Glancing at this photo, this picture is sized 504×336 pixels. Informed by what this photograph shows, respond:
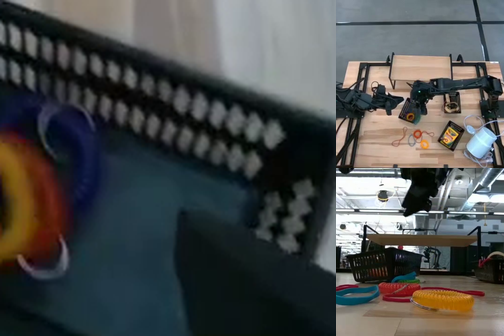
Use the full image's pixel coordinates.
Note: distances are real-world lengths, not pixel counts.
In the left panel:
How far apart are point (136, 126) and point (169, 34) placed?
0.048 m

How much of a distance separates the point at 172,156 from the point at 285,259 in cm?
19.1

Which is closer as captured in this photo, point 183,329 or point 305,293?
point 305,293

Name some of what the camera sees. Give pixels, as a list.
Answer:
- black mesh tray (86, 211)

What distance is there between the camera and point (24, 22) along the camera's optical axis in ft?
0.777

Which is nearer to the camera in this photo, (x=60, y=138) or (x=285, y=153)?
(x=285, y=153)

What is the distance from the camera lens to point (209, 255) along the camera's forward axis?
9.6cm

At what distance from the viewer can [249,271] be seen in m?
0.086

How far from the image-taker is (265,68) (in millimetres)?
294

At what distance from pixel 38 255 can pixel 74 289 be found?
0.070 ft

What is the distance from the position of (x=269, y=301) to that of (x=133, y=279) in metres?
0.192

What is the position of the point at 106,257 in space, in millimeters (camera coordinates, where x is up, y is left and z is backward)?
(-37, 26, -270)

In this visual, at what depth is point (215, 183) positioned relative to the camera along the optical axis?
0.918 ft

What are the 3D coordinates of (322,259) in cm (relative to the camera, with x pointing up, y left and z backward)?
(-3.5, -5.8, -28.0)

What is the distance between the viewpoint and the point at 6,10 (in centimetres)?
23.5

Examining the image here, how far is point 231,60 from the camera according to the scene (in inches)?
11.54

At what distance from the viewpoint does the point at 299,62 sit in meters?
0.296
